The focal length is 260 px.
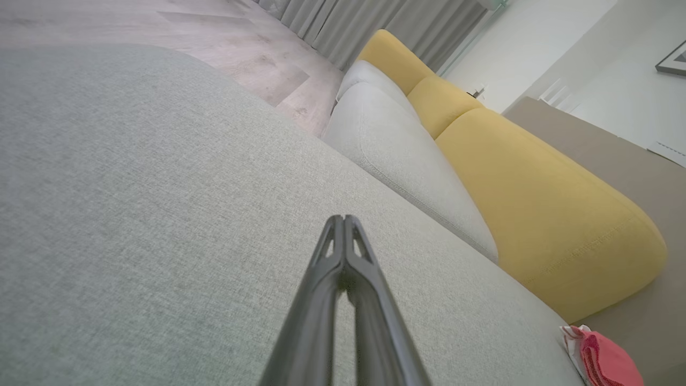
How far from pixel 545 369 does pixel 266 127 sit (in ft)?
1.513

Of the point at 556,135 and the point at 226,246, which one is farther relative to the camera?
the point at 556,135

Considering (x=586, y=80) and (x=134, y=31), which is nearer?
(x=134, y=31)

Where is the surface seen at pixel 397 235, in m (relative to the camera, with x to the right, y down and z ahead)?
(0.067, 0.037, 0.318)

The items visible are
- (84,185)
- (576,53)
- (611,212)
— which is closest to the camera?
(84,185)

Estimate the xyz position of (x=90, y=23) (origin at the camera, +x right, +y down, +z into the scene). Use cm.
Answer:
(-87.2, -62.4, 84.2)

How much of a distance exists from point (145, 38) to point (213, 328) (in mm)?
1326

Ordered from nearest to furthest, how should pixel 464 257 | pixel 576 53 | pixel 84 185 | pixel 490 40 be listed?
pixel 84 185 < pixel 464 257 < pixel 576 53 < pixel 490 40

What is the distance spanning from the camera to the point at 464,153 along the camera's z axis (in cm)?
128.9

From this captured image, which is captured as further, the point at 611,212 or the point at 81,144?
the point at 611,212

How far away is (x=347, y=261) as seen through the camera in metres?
0.079

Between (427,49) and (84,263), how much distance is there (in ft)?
12.575

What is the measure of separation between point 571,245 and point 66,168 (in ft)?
3.069

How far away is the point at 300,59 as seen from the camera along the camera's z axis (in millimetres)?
2350

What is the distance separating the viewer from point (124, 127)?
7.40 inches

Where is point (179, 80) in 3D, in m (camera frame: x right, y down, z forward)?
(-0.180, -0.138, 0.284)

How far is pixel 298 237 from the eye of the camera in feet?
0.701

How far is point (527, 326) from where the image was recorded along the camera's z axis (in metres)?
0.368

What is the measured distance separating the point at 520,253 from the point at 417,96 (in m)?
1.942

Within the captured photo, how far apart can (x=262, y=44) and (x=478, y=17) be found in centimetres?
263.5

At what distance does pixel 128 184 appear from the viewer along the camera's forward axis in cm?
16.0

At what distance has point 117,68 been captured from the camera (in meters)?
0.236

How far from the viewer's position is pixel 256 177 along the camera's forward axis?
23.3 cm
